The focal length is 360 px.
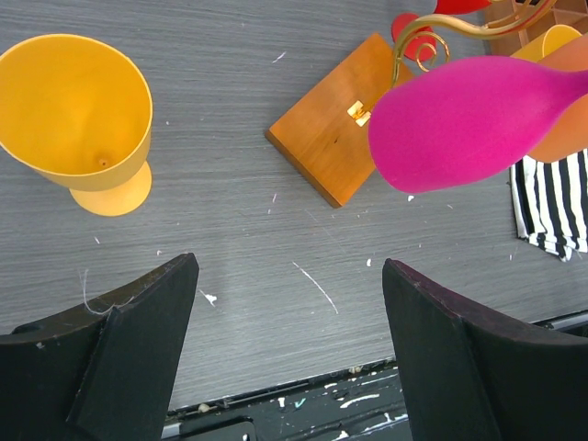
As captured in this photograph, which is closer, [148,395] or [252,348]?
[148,395]

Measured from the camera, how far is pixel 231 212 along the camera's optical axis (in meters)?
0.387

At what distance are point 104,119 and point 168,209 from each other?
0.112 metres

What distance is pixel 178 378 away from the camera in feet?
1.135

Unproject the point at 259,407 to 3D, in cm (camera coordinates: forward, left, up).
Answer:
(36.7, 3.5, -19.0)

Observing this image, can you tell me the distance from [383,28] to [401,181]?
13.63 inches

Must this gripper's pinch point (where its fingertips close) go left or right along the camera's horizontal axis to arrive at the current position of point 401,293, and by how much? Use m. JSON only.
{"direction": "right", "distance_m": 0.039}

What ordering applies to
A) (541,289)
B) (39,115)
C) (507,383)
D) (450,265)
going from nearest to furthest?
(507,383), (39,115), (450,265), (541,289)

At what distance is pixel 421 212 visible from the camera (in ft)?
1.546

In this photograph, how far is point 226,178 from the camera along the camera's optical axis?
1.281ft

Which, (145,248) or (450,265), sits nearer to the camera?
(145,248)

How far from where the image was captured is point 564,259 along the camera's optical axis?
0.542 m

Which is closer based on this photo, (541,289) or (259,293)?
(259,293)

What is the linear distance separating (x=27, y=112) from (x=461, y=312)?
266 mm

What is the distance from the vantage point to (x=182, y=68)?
1.285 ft

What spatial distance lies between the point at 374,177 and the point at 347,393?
25.7 centimetres

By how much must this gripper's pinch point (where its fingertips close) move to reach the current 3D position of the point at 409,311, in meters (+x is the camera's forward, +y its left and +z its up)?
(-0.034, -0.039, -0.012)

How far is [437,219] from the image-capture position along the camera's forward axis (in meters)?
0.479

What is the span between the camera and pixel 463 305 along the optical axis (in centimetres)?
9.3

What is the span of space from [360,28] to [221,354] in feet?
1.456

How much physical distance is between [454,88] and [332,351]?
0.988ft

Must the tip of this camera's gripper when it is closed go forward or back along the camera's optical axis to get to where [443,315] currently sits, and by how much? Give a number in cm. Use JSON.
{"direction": "back", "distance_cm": 6.0}

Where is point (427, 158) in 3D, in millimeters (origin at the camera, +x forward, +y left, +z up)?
(222, -83, 39)

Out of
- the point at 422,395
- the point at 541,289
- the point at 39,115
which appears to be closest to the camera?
the point at 422,395

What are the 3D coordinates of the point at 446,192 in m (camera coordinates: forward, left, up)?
(0.491, -0.208, 0.041)

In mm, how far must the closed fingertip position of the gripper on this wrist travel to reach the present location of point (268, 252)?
247

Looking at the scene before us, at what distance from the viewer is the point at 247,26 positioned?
1.396ft
